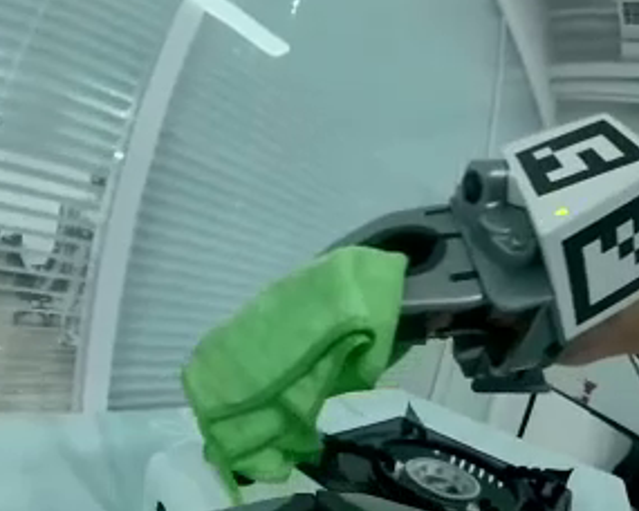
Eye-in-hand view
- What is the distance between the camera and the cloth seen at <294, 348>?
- Its depth is about 5.3 inches.
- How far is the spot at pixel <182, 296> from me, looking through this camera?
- About 18.6 inches from the camera.
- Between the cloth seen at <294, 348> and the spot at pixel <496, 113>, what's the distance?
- 57.5 inches
